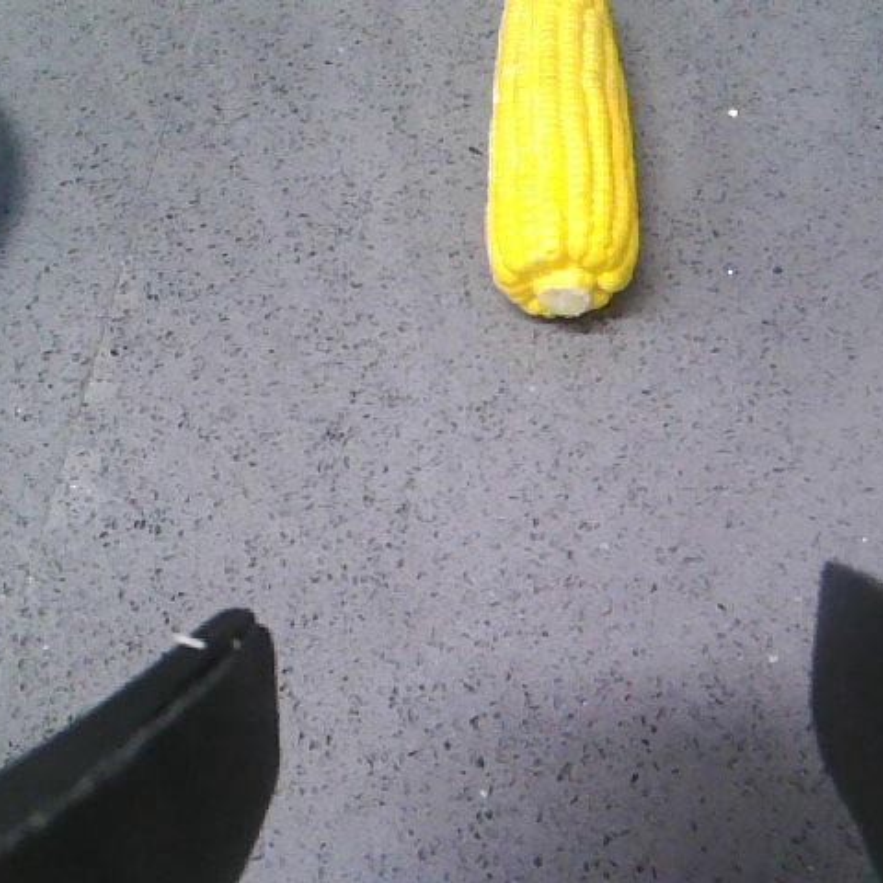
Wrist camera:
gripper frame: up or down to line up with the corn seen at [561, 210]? Up.
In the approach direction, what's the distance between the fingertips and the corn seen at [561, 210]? About 199 mm.
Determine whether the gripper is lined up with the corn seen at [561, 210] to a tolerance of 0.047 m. Yes
